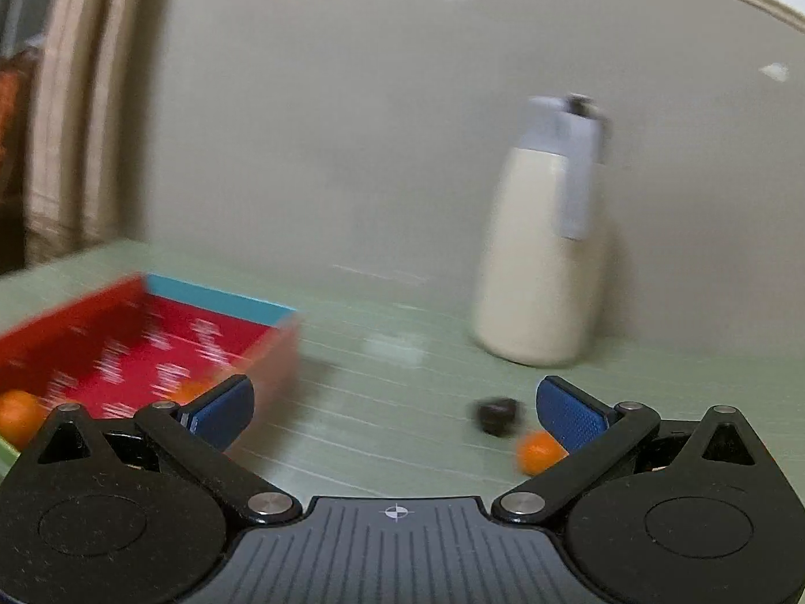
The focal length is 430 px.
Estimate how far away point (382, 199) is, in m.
0.565
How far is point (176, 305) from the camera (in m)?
0.353
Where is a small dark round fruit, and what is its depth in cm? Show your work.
Pixel: (495, 413)
Edges: (471, 417), (521, 417)
Apparent size = 521 - 471 = 50 px
Real size: about 3.6 cm
Depth = focal length * real size / apparent size = 430 * 3.6 / 50 = 31.0 cm
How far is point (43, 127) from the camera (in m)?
0.530
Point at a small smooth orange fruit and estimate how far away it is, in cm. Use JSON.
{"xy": [535, 450], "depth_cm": 24.8}
